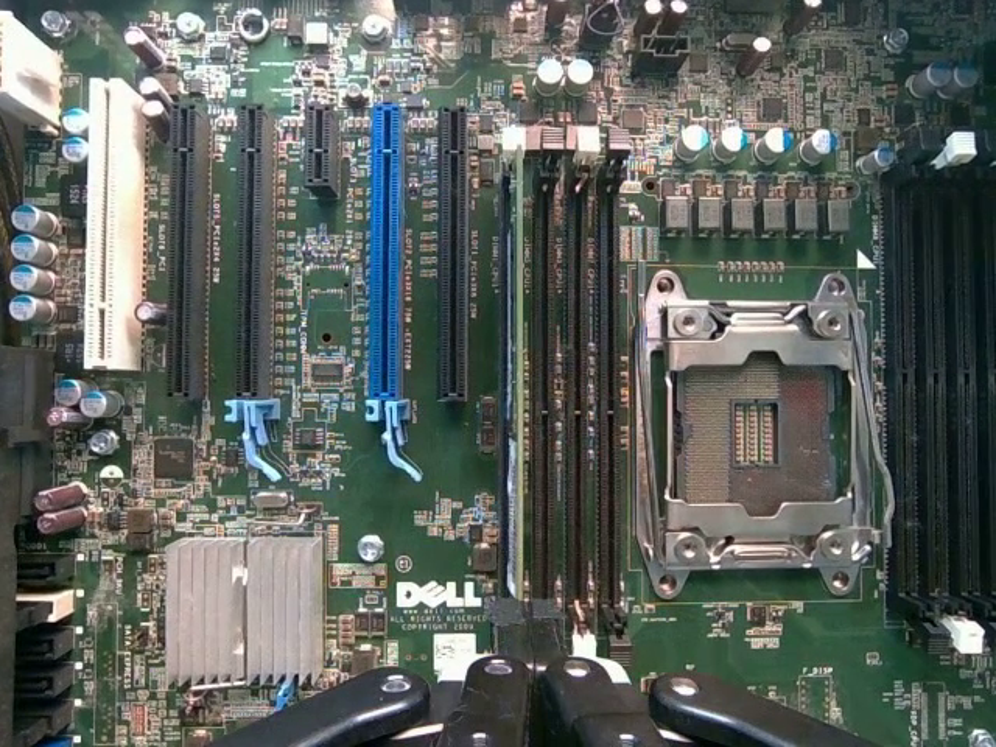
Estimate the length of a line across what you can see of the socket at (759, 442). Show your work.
True span ~ 8.4 cm
Endpoints: (757, 304), (761, 570)
Apparent span = sqrt((761 - 757)**2 + (570 - 304)**2) = 266 px
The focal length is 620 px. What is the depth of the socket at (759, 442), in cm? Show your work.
Depth = focal length * true span / apparent span = 620 * 8.4 / 266 = 19.6 cm
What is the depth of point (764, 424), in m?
0.194
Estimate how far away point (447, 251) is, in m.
0.190
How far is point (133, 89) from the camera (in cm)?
18.5
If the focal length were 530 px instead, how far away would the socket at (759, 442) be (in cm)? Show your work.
Depth = focal length * true span / apparent span = 530 * 8.4 / 266 = 16.7 cm
